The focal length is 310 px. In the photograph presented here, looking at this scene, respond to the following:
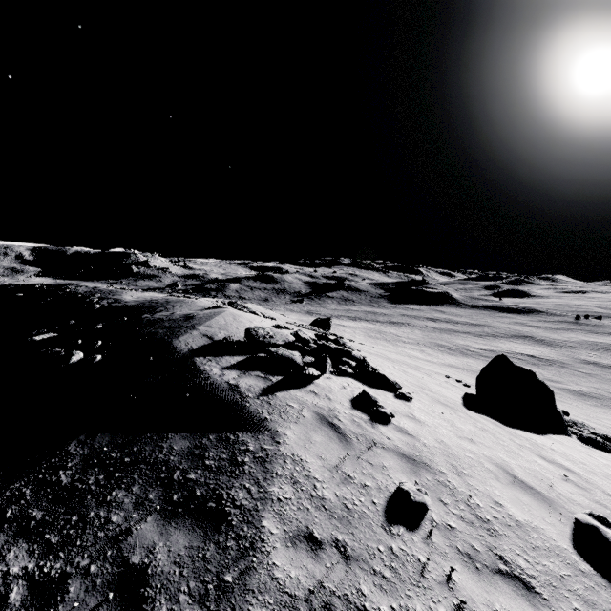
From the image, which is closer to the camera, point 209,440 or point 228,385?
point 209,440

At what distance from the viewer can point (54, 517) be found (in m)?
4.09

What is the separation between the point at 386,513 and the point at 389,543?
508 millimetres

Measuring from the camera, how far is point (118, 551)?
144 inches

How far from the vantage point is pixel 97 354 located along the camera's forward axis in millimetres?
10234

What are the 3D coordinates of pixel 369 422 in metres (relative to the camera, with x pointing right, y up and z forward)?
(1.53, -2.77, 7.24)

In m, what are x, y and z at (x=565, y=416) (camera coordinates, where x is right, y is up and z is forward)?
(14.29, -6.11, 16.78)

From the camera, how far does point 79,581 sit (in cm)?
333

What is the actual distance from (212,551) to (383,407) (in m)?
5.27

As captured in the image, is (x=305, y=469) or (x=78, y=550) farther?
(x=305, y=469)

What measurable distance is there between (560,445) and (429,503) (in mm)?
8577

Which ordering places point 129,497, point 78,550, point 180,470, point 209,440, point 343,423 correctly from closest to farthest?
point 78,550, point 129,497, point 180,470, point 209,440, point 343,423

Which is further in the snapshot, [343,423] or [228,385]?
[228,385]

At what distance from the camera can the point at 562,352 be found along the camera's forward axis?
54.9 m

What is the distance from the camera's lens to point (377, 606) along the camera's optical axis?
11.0 feet

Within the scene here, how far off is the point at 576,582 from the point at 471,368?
118 ft

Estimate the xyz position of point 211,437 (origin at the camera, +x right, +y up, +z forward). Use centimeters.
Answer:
(-177, -249, 575)

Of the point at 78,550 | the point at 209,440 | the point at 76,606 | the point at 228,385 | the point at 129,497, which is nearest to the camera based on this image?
the point at 76,606

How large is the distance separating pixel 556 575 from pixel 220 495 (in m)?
4.97

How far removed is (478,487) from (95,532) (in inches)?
251

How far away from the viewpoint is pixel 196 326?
11.8m

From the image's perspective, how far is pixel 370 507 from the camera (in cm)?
464

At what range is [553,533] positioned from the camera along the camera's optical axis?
5.24 m
